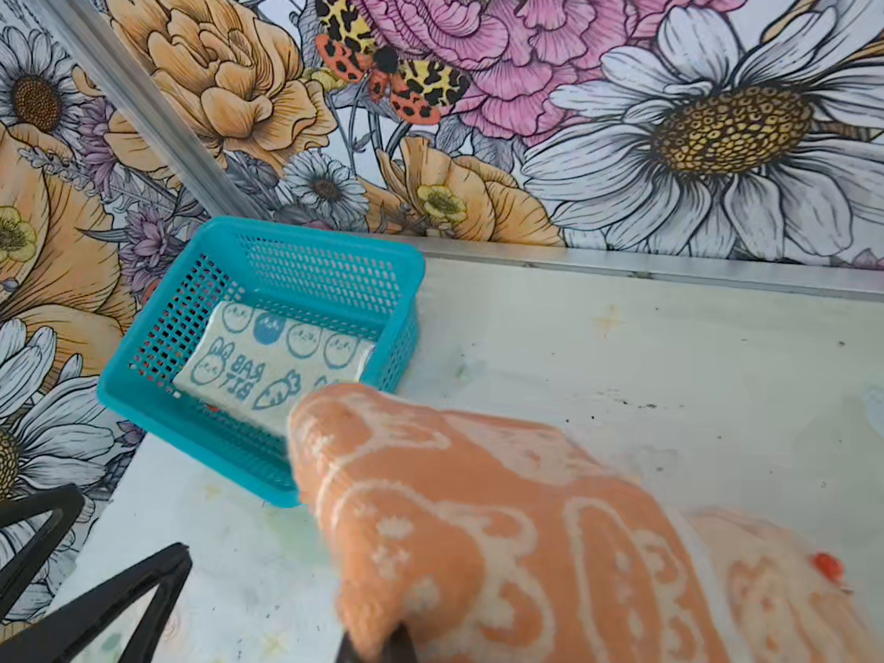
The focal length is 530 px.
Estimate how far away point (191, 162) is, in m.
0.742
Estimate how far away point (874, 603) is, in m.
0.344
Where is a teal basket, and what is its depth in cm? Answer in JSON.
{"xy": [324, 277], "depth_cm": 63.2}
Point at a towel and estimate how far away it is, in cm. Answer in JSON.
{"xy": [261, 358], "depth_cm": 62.5}
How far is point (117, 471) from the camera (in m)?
0.741
